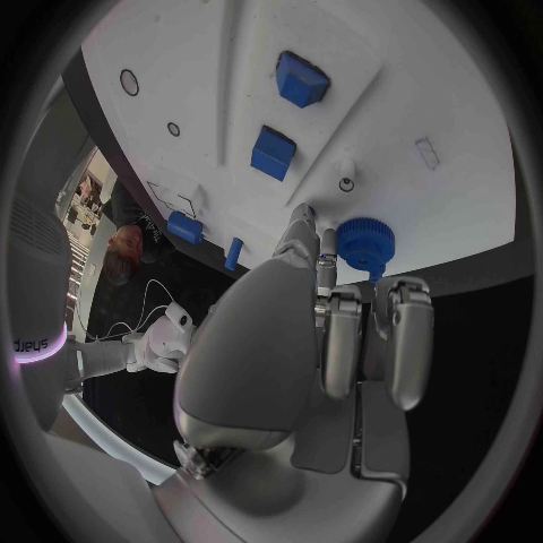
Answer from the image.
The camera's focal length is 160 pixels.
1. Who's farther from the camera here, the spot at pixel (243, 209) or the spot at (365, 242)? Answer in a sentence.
Of the spot at pixel (243, 209) and the spot at (365, 242), the camera is farther from the spot at pixel (243, 209).
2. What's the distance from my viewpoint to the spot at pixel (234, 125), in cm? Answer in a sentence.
Relative to the camera, the spot at pixel (234, 125) sits at a depth of 8.4 centimeters.
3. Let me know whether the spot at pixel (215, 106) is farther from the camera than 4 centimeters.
yep
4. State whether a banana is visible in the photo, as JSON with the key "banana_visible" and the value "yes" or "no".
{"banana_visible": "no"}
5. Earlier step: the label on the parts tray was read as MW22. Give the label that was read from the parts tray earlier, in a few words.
MW22
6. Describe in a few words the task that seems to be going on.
Robot hand handling parts on a board
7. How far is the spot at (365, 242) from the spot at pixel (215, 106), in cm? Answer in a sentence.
The spot at (365, 242) and the spot at pixel (215, 106) sit about 13.7 centimeters from each other.
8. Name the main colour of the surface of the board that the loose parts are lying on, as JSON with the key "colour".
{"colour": "white"}
